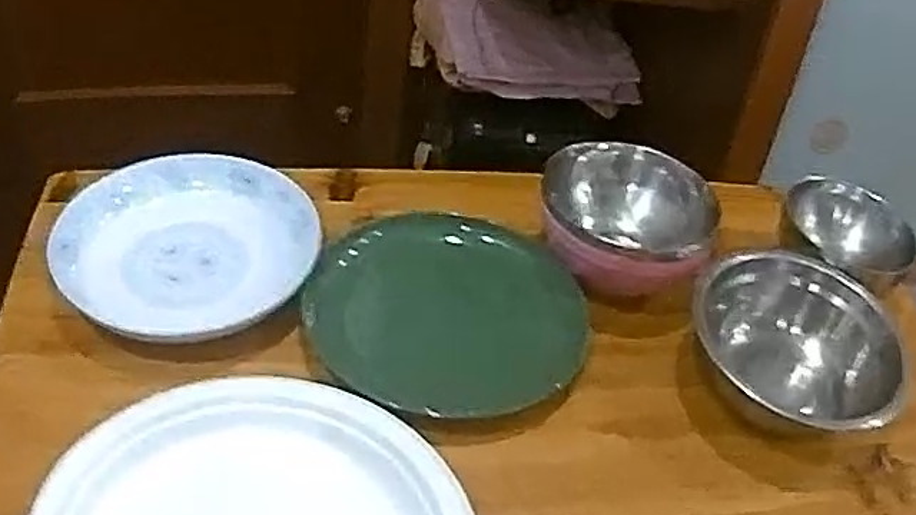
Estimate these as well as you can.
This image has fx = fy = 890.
1. If this photo were rotated 90 degrees clockwise, would the pink-sided bowl at 630,213 end up nearer the bottom or top?
A: top B: bottom
B
2. If this photo were rotated a quarter turn clockwise, which part would the big bowl at 802,335 end up in, top or bottom?
A: bottom B: top
A
3. Imagine wiping the image blank with a sideways stroke beginning at the left border. Does the small bowl at 849,228 vanish ahead of the centre point?
A: no B: yes
A
